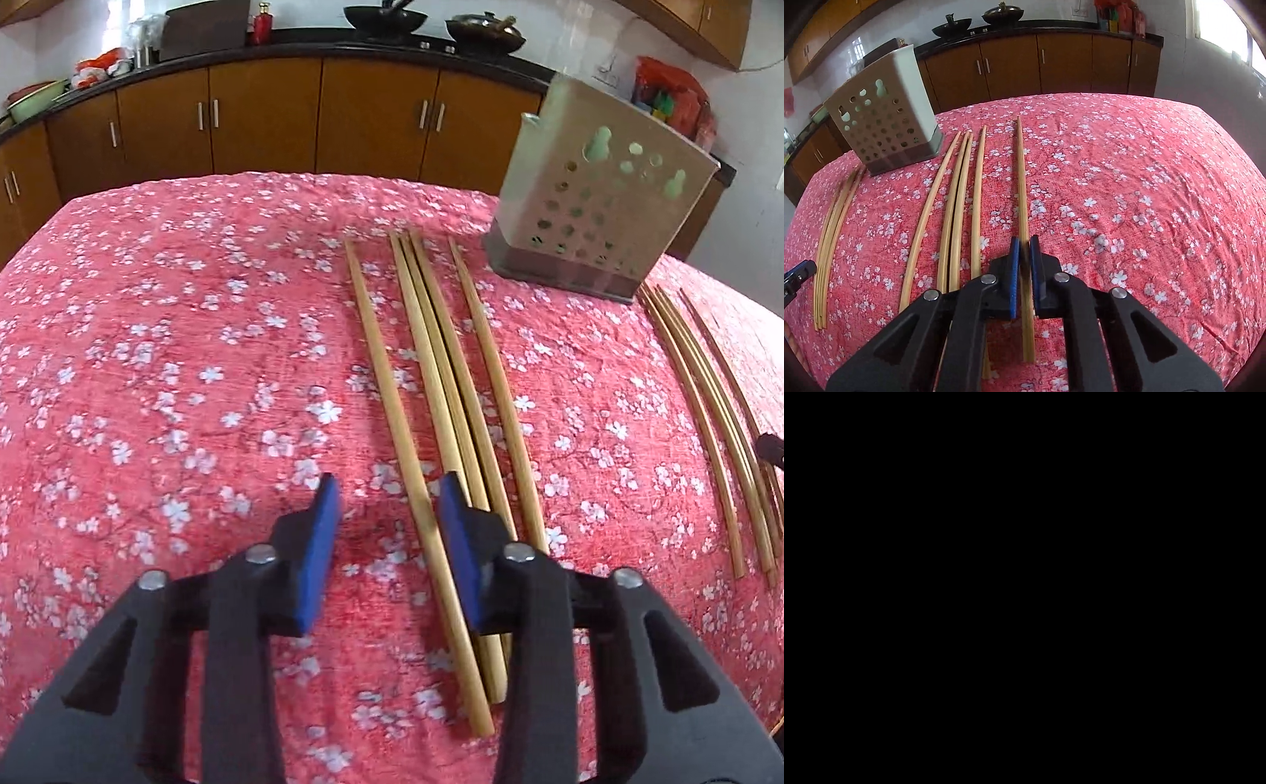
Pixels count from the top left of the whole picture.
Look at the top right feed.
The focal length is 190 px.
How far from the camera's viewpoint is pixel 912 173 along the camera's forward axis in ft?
0.65

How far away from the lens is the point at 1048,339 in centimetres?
8.7

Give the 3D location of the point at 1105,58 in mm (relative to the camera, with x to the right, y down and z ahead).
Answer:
(609, -1037, 1029)

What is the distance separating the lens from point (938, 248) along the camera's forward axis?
0.435 feet

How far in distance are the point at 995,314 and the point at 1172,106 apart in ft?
1.60

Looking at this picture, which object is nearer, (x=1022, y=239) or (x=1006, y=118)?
(x=1022, y=239)

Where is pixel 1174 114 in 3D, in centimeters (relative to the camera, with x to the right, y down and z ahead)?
(31.1, -17.0, 26.3)

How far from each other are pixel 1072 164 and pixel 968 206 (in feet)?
0.35

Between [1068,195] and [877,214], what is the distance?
0.20m

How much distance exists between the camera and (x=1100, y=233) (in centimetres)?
12.7

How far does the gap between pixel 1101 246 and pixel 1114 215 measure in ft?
0.10

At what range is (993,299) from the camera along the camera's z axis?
0.217 ft

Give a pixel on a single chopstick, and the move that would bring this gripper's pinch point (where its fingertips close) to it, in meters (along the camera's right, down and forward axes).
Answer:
[1022,181], offset (-0.003, -0.050, 0.037)

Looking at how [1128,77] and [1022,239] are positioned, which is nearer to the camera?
[1022,239]

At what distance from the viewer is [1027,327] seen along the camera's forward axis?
9.2cm

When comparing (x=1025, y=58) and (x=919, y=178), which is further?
(x=1025, y=58)

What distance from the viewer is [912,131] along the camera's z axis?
0.18 m

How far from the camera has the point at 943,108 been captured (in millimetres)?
1150
